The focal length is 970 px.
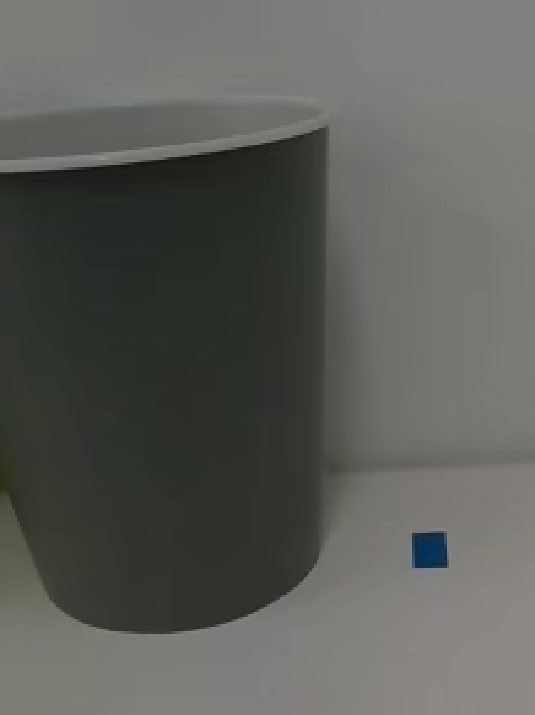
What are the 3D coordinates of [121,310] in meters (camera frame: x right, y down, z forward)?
(-0.058, -0.017, 0.403)

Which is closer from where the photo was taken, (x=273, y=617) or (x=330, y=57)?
(x=273, y=617)

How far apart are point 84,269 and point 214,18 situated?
0.215m

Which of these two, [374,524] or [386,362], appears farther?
[386,362]

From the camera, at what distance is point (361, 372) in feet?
2.001

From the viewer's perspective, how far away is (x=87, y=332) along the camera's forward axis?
0.407m

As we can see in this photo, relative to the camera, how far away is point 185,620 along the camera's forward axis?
0.470 meters

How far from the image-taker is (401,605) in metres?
0.475

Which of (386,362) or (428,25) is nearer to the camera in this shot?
(428,25)

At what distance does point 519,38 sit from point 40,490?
1.120ft

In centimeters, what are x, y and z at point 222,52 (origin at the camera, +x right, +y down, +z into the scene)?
(-2.3, -15.9, 55.4)

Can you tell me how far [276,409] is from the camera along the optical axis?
45.6cm

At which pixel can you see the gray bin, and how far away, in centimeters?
[148,369], 41.7 centimeters

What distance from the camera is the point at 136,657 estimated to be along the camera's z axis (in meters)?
0.456

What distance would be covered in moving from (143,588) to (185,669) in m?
0.045

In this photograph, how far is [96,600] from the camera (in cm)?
47.4

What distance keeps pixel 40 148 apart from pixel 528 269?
280 mm

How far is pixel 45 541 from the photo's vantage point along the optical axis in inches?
18.75
